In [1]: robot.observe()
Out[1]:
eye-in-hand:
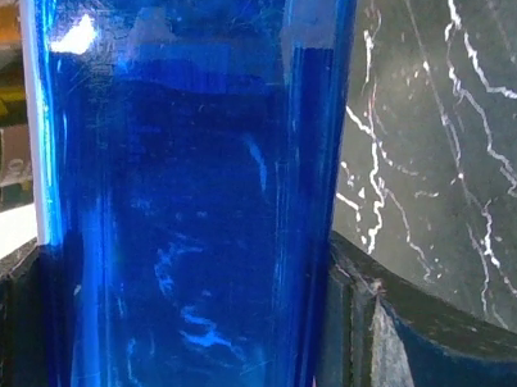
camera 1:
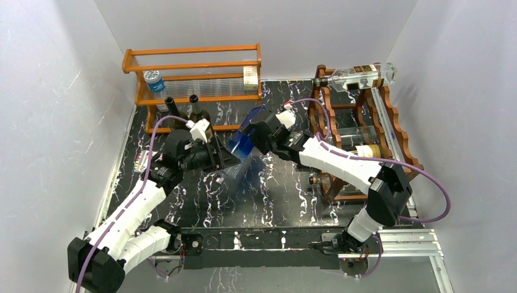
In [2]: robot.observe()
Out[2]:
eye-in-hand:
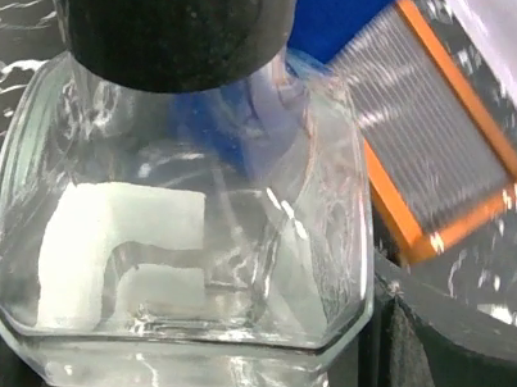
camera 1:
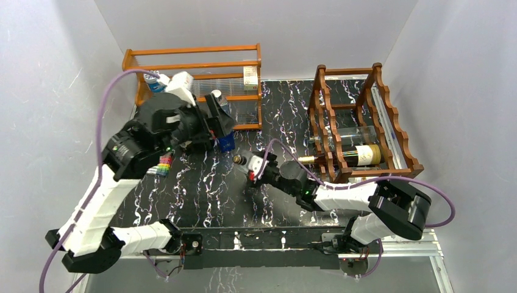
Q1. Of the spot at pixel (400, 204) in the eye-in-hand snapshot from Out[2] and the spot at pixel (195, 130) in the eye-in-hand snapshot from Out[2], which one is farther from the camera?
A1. The spot at pixel (400, 204) in the eye-in-hand snapshot from Out[2]

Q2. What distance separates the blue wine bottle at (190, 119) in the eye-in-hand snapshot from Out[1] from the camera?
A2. About 4.0 inches

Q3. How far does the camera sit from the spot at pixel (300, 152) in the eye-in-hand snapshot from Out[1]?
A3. About 4.2 inches

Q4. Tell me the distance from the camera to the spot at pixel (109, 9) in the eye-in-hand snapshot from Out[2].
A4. About 2.7 inches

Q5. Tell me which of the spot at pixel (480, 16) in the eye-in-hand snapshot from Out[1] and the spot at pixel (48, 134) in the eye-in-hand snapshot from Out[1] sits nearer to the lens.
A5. The spot at pixel (48, 134) in the eye-in-hand snapshot from Out[1]

